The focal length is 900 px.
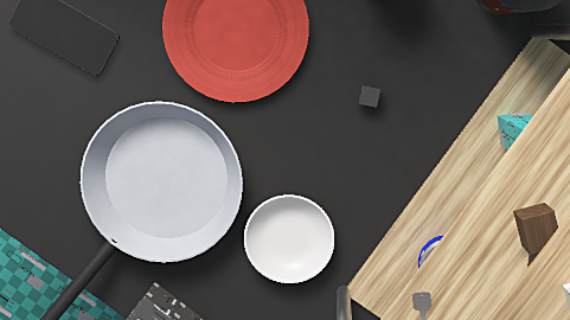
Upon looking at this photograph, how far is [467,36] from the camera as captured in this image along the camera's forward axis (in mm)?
1315

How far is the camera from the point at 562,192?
3.369 feet

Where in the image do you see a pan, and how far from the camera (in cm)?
[154, 190], 136.9 cm

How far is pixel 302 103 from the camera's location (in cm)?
134.2

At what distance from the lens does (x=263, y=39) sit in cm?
132.8

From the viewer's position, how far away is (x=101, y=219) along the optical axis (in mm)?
1350

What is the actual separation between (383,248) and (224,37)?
1.297 ft

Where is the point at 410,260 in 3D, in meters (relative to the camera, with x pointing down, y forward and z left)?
(0.152, 1.361, -0.191)

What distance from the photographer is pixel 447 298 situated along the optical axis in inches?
41.42

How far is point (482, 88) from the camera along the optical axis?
1324mm

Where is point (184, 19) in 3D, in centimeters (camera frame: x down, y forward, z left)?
(-20.5, 132.4, 14.7)

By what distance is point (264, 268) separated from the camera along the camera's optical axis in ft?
4.463
